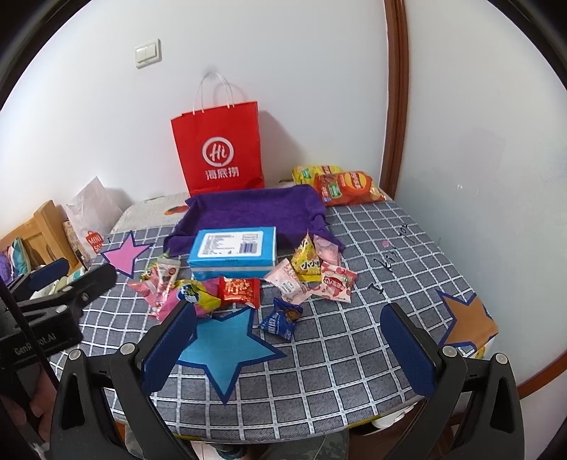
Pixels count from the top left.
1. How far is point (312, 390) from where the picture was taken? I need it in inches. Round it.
9 in, roughly.
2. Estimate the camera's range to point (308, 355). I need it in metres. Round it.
Maybe 0.28 m.
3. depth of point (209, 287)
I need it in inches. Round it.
Point (209, 287) sits about 14 in away.
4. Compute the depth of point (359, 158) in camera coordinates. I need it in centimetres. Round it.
That's 73 cm.
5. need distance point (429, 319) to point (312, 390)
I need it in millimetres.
Close to 223 mm.
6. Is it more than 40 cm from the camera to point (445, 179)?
Yep.
